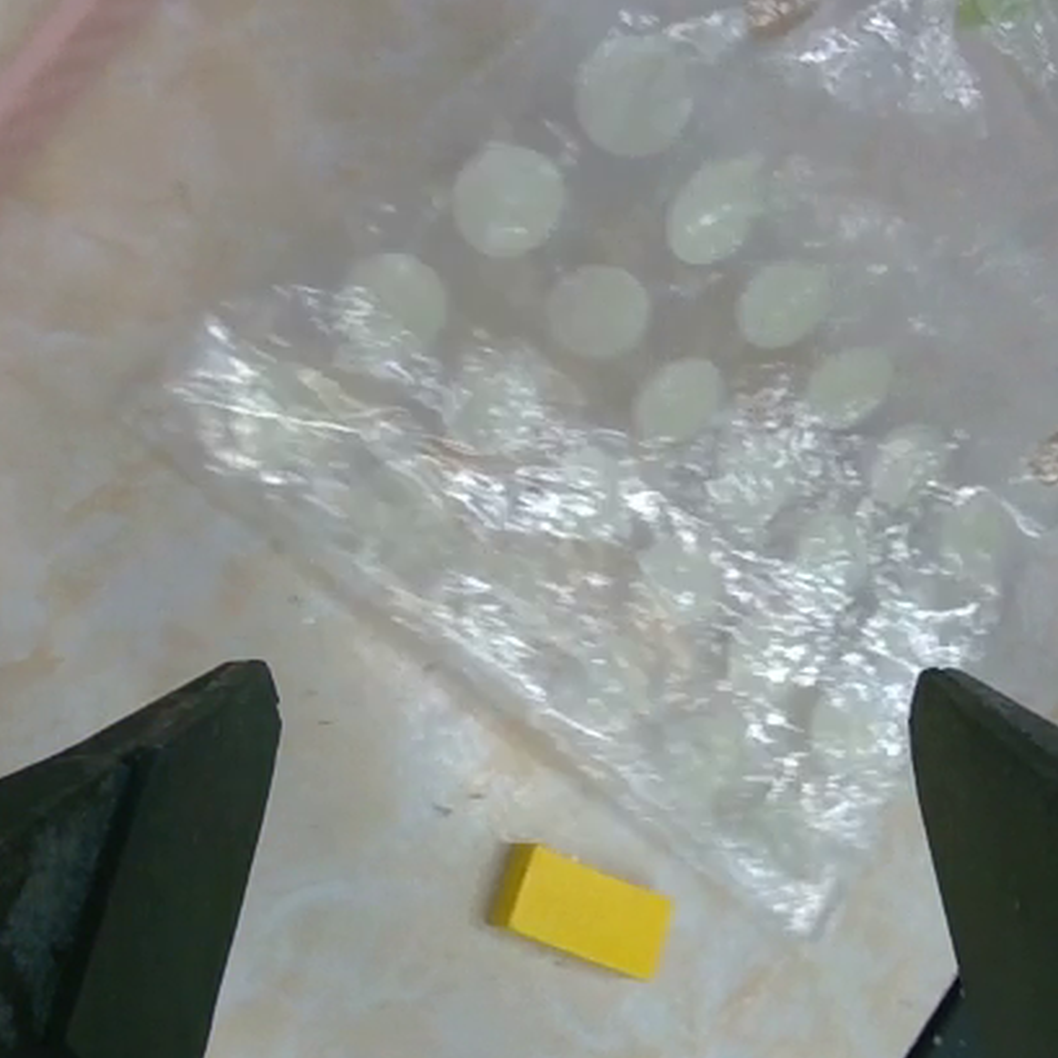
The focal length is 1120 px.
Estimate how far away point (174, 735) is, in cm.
11.5
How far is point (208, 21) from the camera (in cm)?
32.9
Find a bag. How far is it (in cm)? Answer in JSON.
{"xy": [686, 451], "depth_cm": 38.5}
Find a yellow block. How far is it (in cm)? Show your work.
Pixel: (583, 909)
Edges: (563, 956), (599, 870)
Apparent size = √((599 − 563)² + (956 − 870)²) = 93 px
Physical size ≈ 2.6 cm
Depth = focal length × physical size ÷ apparent size = 1120 × 2.6 ÷ 93 = 31.3 cm
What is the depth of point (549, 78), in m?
0.388
